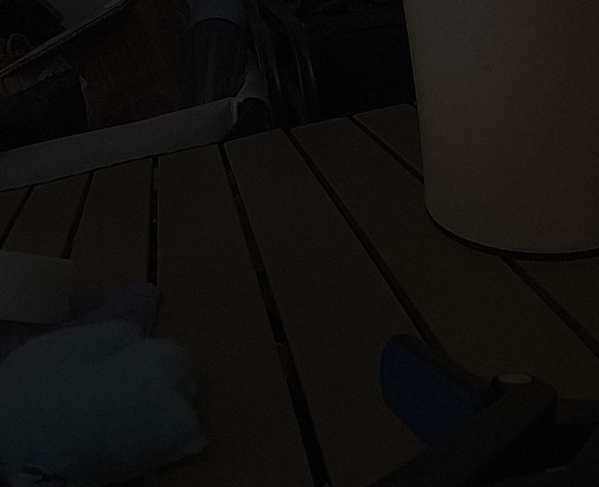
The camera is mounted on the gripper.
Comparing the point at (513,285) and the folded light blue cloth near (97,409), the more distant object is the point at (513,285).
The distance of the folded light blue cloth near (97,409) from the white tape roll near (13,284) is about 3.7 in.
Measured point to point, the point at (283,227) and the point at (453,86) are 5.5 in apart.
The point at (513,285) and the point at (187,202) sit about 9.7 in from each other.
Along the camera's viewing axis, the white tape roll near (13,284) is 10.1 in out.
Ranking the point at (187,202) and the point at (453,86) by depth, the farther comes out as the point at (187,202).
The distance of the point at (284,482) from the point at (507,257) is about 6.5 in.
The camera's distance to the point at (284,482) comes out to 7.9 in.
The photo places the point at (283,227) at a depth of 14.7 in.
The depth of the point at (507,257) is 11.8 in.
